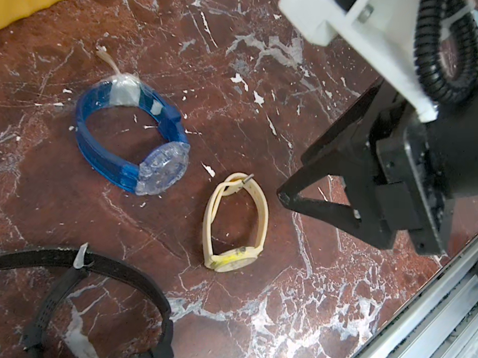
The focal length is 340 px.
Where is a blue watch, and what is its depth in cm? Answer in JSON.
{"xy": [150, 177], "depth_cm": 21.0}
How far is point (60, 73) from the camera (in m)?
0.23
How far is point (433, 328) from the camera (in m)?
0.33
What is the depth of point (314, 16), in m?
0.15
